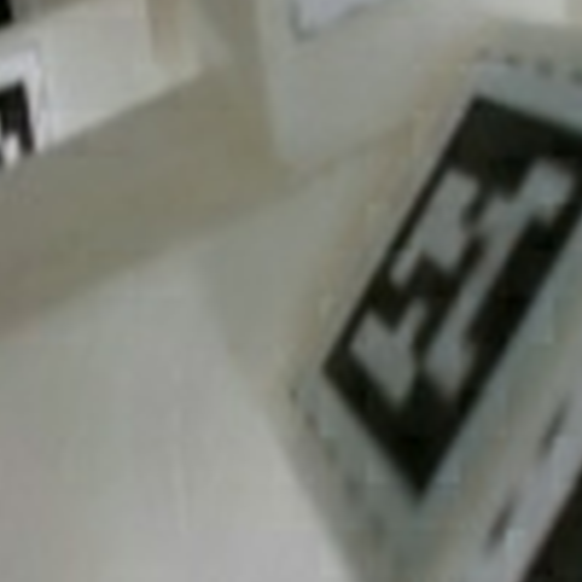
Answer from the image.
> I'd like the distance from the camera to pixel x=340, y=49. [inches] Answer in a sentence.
I'd say 3.6 inches.
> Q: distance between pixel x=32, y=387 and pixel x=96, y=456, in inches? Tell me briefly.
Approximately 0.3 inches.
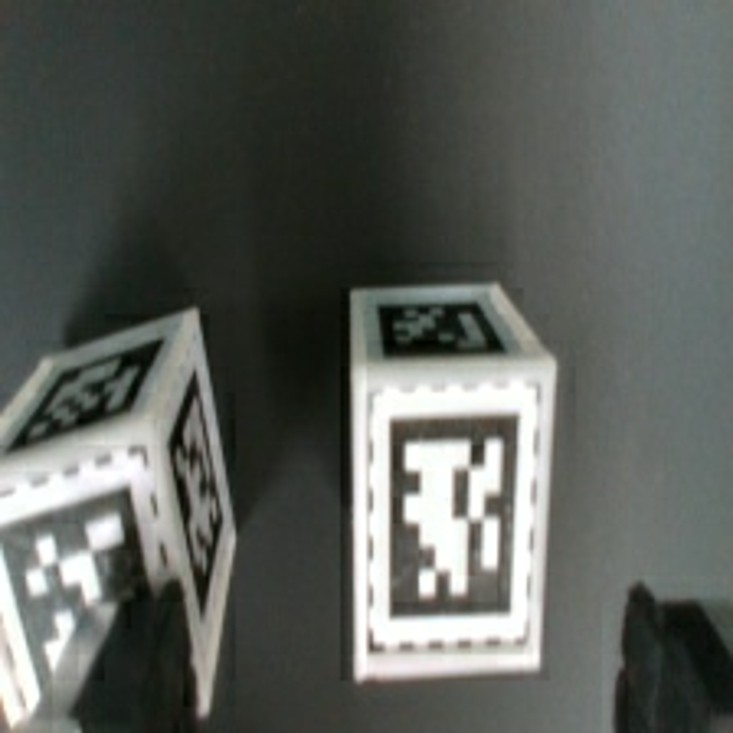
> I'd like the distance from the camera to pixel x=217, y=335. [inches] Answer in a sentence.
I'd say 4.1 inches.
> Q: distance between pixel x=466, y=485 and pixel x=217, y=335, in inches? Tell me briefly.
Approximately 2.1 inches.
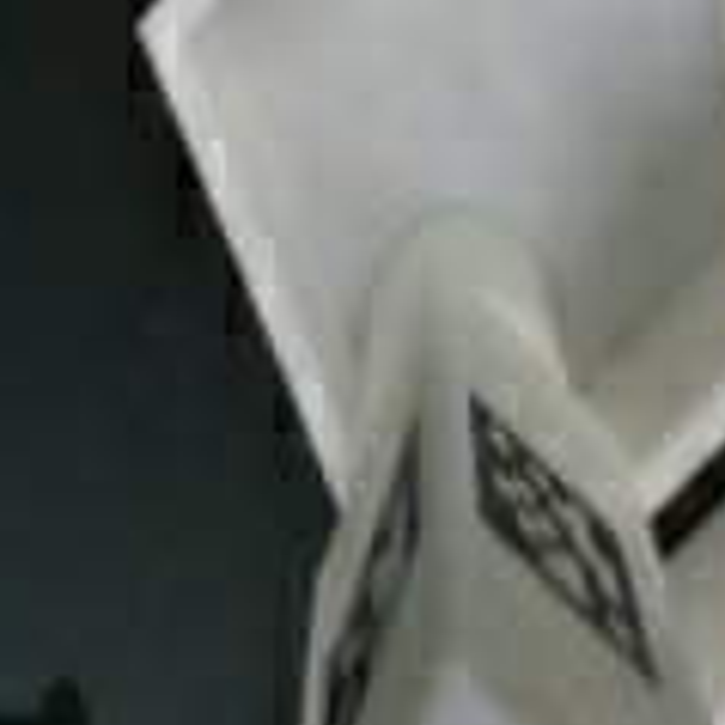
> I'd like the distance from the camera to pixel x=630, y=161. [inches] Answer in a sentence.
I'd say 6.1 inches.
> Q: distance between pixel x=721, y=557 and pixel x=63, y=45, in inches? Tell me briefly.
Approximately 4.6 inches.
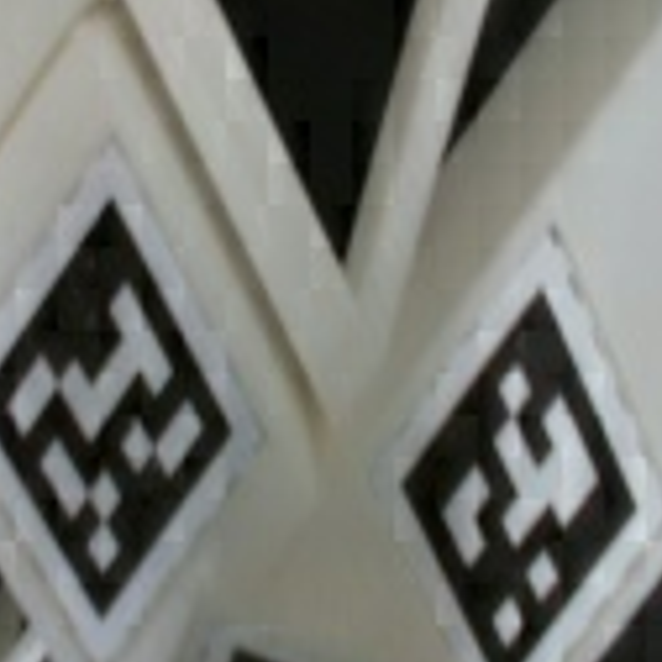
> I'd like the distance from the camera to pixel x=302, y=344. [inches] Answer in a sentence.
I'd say 3.8 inches.
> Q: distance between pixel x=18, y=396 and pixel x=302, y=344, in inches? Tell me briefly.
Approximately 1.3 inches.
